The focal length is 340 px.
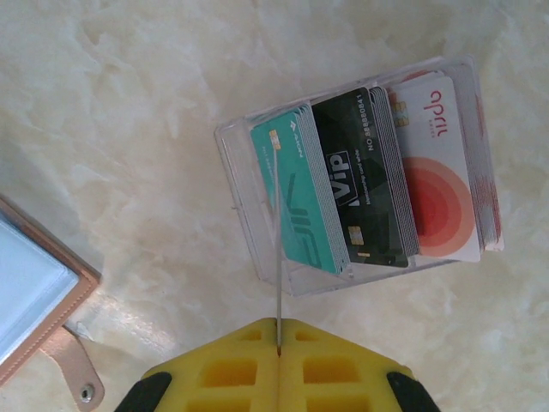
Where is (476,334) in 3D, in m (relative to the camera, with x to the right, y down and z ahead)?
(0.155, 0.095, 0.256)

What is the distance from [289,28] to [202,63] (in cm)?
5.8

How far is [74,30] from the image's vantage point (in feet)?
0.641

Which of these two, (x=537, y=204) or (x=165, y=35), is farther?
(x=537, y=204)

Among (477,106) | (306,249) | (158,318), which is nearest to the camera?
(477,106)

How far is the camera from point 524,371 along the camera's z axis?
0.266m

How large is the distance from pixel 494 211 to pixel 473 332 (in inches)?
5.64

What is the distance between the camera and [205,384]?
0.212 feet

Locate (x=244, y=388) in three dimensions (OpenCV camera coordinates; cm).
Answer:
(-0.5, 3.1, 5.9)

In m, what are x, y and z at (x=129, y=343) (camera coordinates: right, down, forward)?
(-0.099, 0.091, 0.228)

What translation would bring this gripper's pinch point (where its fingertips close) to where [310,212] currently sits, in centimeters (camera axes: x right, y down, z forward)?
(1.8, -3.4, 8.4)

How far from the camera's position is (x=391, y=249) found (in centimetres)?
17.4

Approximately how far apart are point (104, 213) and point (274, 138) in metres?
0.120

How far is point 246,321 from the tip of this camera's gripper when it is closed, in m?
0.149

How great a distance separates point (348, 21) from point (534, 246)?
0.694ft

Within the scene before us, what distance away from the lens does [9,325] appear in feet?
0.691

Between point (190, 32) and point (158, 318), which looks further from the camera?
point (158, 318)

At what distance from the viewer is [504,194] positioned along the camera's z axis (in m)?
0.240

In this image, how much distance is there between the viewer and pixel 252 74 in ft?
0.687

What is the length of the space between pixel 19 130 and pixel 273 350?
215mm

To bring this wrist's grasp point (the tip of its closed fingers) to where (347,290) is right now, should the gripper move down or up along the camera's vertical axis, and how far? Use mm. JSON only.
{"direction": "down", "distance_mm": 22}

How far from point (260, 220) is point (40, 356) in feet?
0.565

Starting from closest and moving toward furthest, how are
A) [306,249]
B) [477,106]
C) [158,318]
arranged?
[477,106] < [306,249] < [158,318]

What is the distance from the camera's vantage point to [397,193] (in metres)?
0.165

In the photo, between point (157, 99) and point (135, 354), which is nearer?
point (157, 99)

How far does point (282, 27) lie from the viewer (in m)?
0.207

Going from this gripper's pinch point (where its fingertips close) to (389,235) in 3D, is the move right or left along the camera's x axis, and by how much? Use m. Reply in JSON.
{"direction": "right", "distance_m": 0.058}
